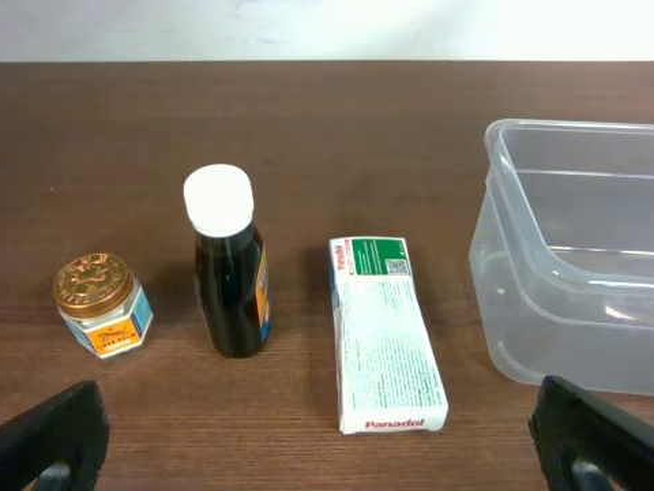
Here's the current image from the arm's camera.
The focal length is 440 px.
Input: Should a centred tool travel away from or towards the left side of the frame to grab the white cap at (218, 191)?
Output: towards
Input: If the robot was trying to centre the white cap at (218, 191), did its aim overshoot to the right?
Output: yes
